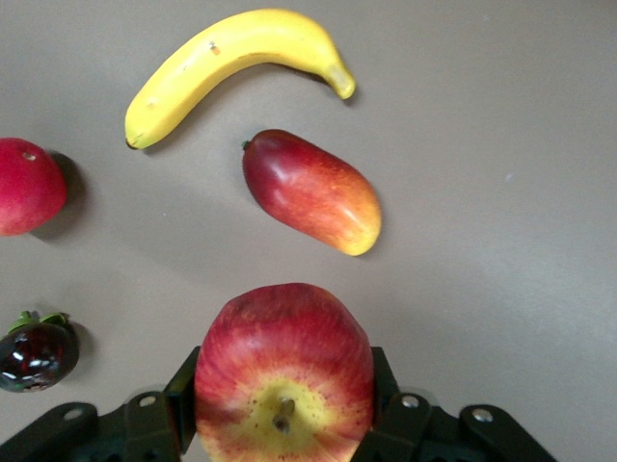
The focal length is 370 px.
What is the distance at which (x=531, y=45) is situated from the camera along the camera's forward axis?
295mm

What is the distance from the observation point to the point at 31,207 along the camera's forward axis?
0.290 meters

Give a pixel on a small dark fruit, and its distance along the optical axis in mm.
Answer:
(38, 350), 306 mm

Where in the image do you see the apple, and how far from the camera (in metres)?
(283, 375), 0.116 metres

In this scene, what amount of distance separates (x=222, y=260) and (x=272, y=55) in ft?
0.572

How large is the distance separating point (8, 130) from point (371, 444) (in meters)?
0.411

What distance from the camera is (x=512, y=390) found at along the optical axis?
0.317 metres

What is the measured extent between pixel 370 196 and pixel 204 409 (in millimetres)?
194

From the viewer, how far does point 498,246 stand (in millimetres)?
309

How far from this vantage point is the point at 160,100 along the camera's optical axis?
0.948 feet

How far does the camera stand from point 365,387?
0.123m

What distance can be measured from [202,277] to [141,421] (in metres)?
0.237

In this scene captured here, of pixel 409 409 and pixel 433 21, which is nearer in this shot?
pixel 409 409

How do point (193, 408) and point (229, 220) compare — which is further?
point (229, 220)

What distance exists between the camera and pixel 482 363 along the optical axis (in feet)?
1.041

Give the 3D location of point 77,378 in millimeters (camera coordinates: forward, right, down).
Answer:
(352, -222, 137)

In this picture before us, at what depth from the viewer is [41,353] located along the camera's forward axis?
30.7 cm

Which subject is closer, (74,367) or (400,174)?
(400,174)

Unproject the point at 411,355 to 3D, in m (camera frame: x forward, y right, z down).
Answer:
(0.322, 0.086, 0.104)
